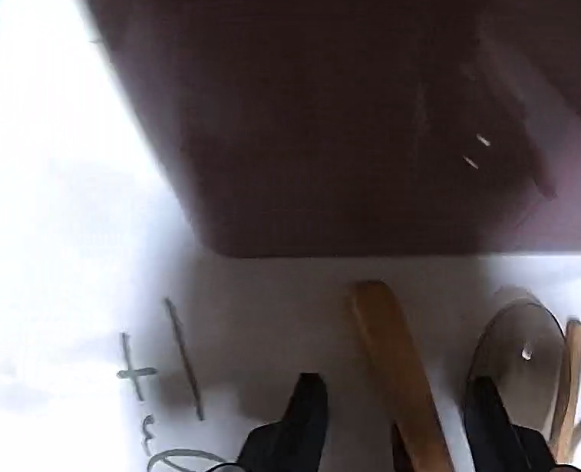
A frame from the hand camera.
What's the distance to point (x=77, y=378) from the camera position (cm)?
12.7 centimeters.
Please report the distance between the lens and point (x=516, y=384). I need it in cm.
11.9 centimeters from the camera.
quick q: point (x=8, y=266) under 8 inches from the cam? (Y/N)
Y.
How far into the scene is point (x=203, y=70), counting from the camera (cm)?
Roughly 6.7 centimeters.
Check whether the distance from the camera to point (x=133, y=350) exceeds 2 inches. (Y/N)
Y.
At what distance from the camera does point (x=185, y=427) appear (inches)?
About 4.8 inches from the camera.
